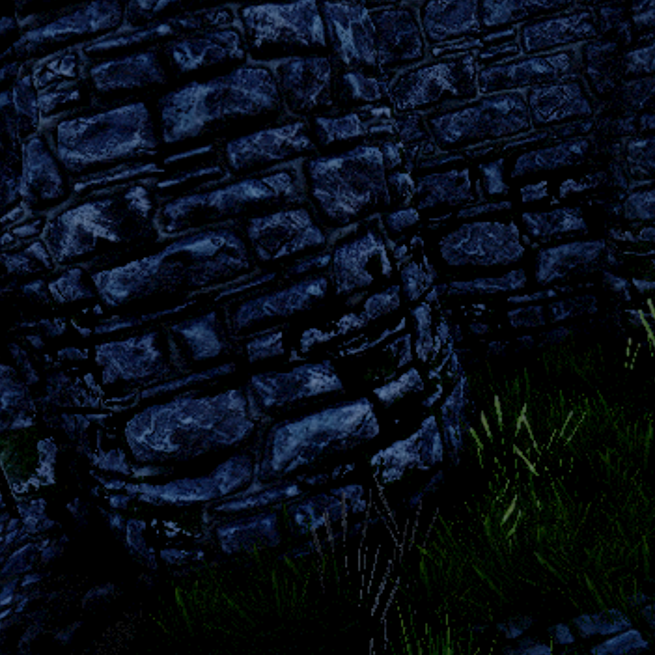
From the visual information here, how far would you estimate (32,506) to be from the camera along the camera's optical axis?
6.49m

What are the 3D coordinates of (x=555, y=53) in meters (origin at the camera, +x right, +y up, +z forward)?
(3.17, 3.82, 7.87)

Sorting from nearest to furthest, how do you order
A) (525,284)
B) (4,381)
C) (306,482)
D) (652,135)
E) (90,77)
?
(90,77) < (306,482) < (4,381) < (652,135) < (525,284)

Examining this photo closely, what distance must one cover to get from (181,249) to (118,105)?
1.30m

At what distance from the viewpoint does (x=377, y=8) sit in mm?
7987

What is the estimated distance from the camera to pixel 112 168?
16.8ft

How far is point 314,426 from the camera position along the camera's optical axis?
5.62 metres

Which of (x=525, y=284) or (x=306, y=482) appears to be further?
(x=525, y=284)

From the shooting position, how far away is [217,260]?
5.31m

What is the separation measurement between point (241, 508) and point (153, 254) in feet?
7.95

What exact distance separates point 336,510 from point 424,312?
7.04 ft

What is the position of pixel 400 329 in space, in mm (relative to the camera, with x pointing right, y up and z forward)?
(745, -5, 5950)

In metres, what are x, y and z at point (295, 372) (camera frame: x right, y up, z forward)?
(-0.28, -0.40, 5.63)

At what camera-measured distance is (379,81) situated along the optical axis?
6.19 m

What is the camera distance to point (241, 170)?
5.18 meters

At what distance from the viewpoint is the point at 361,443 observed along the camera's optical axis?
5.70 metres

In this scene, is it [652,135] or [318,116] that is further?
[652,135]

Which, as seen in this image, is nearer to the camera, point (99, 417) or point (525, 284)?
point (99, 417)

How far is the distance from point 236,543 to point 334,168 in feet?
11.6

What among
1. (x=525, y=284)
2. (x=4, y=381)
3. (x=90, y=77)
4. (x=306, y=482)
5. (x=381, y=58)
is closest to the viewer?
(x=90, y=77)

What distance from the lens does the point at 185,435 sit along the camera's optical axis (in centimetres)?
567

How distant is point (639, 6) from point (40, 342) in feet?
27.2

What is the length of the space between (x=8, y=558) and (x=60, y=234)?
3633 mm
